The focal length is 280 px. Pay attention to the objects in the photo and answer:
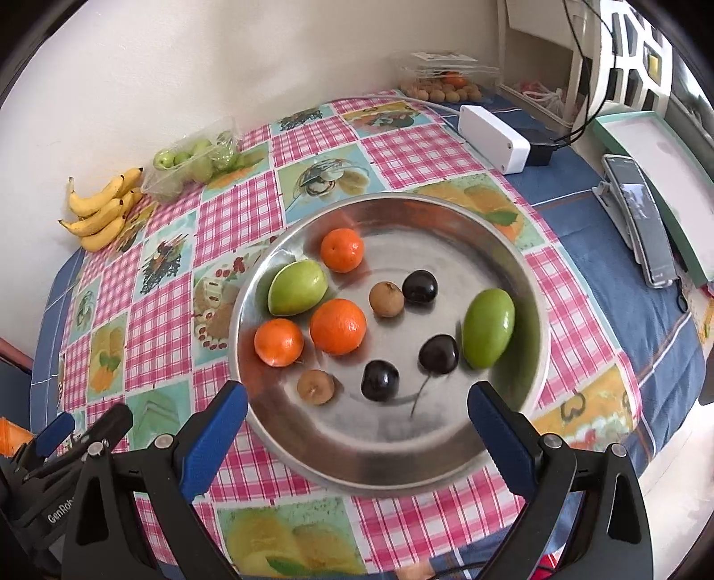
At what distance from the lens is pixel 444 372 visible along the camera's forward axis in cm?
17.3

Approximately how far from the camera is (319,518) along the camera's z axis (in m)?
0.15

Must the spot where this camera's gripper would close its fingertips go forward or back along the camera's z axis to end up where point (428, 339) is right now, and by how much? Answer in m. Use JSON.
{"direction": "forward", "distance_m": 0.053}

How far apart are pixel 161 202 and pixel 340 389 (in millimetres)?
427

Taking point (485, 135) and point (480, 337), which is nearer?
point (480, 337)

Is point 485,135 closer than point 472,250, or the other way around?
point 472,250

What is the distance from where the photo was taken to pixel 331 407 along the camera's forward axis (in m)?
0.19

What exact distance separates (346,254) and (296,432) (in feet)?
0.46

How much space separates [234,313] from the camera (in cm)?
20.1

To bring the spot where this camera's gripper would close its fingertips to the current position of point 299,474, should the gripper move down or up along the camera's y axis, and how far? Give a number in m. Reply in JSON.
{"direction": "down", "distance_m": 0.066}

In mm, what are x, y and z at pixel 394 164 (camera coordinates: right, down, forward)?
(46, -170, 295)

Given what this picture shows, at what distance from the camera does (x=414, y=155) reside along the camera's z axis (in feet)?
0.98

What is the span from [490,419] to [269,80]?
22.40 inches

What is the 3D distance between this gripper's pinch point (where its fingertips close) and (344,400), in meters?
0.07

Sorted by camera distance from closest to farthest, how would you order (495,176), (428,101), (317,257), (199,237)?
(317,257)
(495,176)
(199,237)
(428,101)

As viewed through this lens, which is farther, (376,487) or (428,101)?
(428,101)

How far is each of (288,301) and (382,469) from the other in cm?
13.7

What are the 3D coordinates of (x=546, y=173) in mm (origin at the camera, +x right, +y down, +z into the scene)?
(245, -170, 256)

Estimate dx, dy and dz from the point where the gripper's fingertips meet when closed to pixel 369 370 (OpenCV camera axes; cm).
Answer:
(0.8, 0.5, 4.5)

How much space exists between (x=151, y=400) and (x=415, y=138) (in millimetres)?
450

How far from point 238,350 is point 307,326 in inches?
2.36

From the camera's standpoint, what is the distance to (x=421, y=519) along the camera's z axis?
0.14 meters

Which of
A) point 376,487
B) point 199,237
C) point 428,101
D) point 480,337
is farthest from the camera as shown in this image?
point 428,101

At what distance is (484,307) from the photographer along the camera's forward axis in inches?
6.68

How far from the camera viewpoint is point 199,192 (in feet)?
1.15

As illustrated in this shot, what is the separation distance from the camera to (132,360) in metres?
0.24

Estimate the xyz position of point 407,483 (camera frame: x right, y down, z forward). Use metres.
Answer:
(0.030, 0.102, 0.132)
